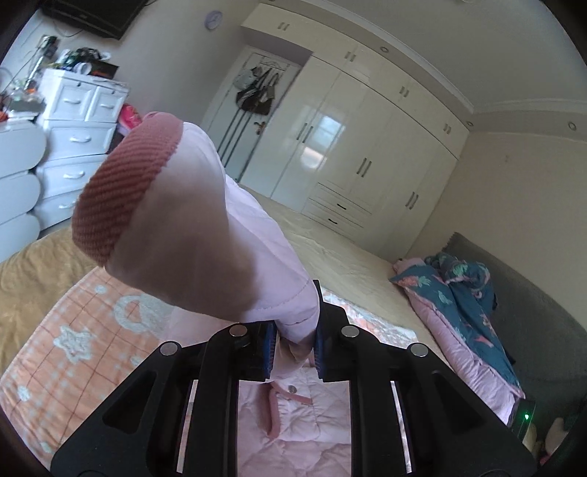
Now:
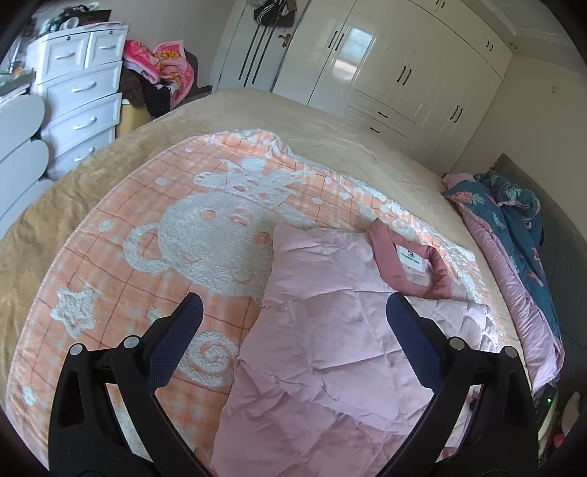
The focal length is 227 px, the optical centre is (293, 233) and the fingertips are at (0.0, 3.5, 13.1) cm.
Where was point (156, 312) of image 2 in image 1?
[137, 358]
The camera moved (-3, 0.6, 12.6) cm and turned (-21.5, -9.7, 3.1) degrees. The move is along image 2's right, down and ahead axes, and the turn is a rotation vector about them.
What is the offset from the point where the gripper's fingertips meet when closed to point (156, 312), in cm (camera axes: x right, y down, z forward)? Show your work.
Match in image 1: (137, 358)
Lens distortion: too large to triangulate
Depth by eye ≈ 20.0 cm
Right of the camera ≈ -14.7 cm
Down from the camera ≈ 8.5 cm
Offset = (right, down, depth) - fingertips = (-14.7, 8.5, 20.0) - (0.0, 3.5, 13.1) = (-14.7, 5.0, 6.9) cm
If I closed now, would that point be between the fingertips? no
